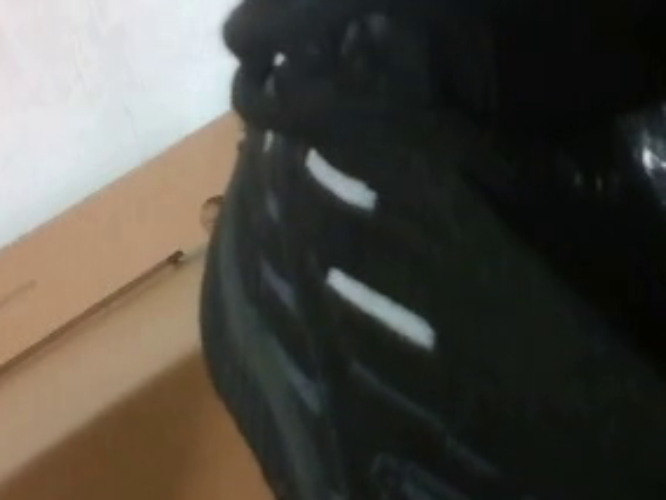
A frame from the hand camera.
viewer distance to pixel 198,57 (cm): 68.2
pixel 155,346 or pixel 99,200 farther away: pixel 99,200
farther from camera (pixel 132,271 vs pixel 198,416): pixel 132,271
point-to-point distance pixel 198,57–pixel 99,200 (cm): 11.1
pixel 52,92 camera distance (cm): 64.1
